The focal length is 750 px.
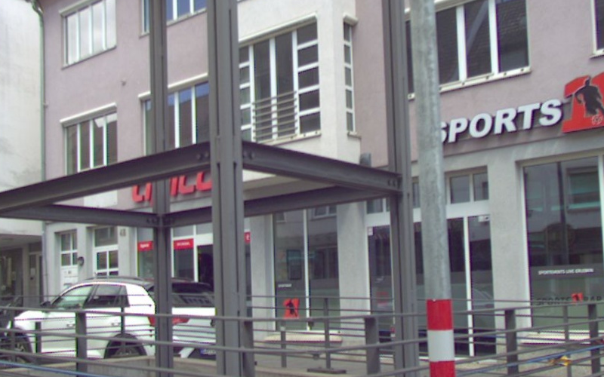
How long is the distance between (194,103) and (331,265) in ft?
20.0

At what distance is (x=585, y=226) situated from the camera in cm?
2918

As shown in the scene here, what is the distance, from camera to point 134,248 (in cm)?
1829

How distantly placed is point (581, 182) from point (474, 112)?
362 centimetres

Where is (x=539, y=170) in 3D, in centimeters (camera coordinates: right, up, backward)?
(434, 29, -1434)

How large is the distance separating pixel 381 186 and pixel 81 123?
16.5 meters

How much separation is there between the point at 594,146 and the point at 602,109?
577 millimetres

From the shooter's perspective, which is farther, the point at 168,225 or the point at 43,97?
the point at 43,97

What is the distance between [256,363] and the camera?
960 centimetres

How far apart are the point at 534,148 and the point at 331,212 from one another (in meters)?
6.28

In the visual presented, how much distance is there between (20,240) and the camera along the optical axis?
2430 cm

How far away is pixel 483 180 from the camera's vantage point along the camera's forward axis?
1514cm

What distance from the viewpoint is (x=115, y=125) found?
18738 mm

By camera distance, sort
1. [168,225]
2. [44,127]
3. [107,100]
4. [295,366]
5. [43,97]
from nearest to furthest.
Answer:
[168,225] < [295,366] < [107,100] < [44,127] < [43,97]

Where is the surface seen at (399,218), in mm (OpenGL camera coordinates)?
(628, -195, -4980)

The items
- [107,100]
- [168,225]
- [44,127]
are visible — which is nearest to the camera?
[168,225]

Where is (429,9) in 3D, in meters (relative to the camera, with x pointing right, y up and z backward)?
(0.38, 0.52, -2.37)

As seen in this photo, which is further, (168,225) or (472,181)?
(472,181)

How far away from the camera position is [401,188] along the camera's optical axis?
16.2 feet

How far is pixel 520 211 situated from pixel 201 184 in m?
7.14

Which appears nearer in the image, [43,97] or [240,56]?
[240,56]

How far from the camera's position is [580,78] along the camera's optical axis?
1180 cm

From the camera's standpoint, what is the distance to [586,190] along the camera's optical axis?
49.2 feet
